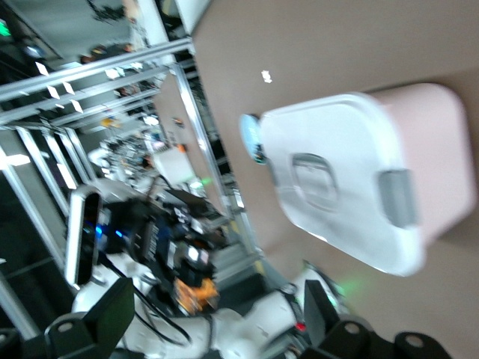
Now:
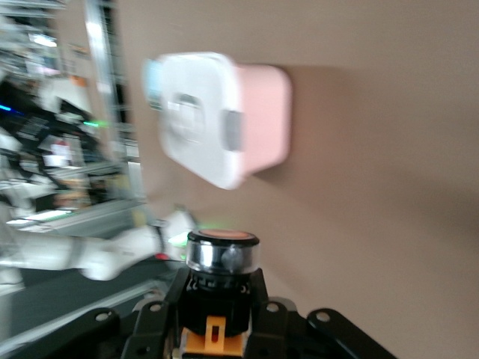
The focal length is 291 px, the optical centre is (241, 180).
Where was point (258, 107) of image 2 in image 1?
[427, 150]
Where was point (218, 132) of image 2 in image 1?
[374, 200]
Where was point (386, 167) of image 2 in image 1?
out of view
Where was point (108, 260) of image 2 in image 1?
[246, 344]
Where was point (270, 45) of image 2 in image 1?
[413, 56]
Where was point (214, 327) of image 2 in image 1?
moved
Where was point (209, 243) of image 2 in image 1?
moved
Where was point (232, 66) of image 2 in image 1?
[377, 106]
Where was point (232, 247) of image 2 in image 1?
moved
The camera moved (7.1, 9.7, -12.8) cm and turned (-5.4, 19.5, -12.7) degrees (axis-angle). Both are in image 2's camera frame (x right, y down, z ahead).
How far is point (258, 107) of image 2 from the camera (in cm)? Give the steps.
In image 1: (427, 150)
Lens distortion: small
Without the rotation = (427, 150) rotated by (5.4, -19.5, 12.7) degrees = (315, 154)
Shift in x = 315 - 258 = 57 px
Pixels from centre = 315 - 241 = 74 px
Depth = (focal length * move right - pixels from centre * move ahead) / shift = (291 * 7.1 - 74 * (-12.8)) / 57 = (2066.1 - (-947.2)) / 57 = 3013.3 / 57 = 52.9 cm
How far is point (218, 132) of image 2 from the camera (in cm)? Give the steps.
In image 1: (374, 200)
Lens distortion: small
Without the rotation = (374, 200) rotated by (5.4, -19.5, 12.7) degrees = (263, 188)
Shift in y = 188 - 132 = 56 px
Pixels from centre = 188 - 180 = 8 px
Depth = (focal length * move down - pixels from centre * move ahead) / shift = (291 * 9.7 - 8 * (-12.8)) / 56 = (2822.7 - (-102.4)) / 56 = 2925.1 / 56 = 52.2 cm
